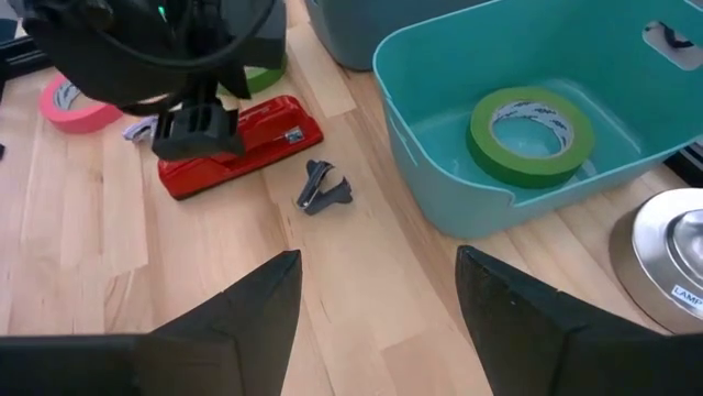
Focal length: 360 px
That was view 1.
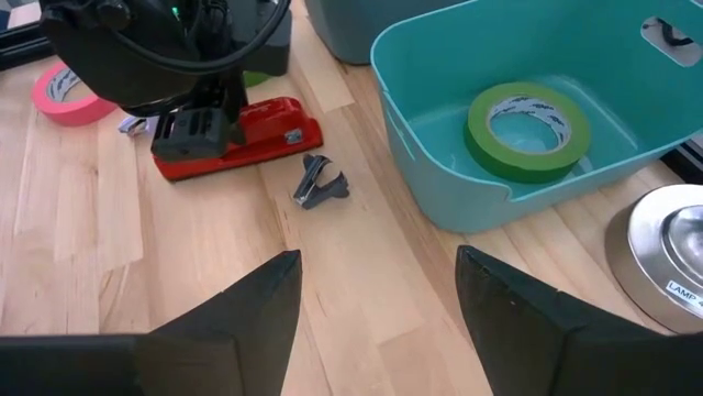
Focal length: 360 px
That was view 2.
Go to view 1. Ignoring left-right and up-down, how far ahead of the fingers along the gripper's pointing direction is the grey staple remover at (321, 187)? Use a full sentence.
The axial distance from the jaws to the grey staple remover at (321, 187) is 10.6 inches.
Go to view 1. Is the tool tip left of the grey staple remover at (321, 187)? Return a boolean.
False
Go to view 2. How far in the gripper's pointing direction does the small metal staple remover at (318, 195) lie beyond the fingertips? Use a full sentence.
Along where the gripper points, the separation between its tips and the small metal staple remover at (318, 195) is 9.5 inches.
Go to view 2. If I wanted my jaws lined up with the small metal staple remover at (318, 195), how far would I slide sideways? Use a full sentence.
Centering the tool tip on the small metal staple remover at (318, 195) calls for a sideways translation of 1.6 inches to the left.
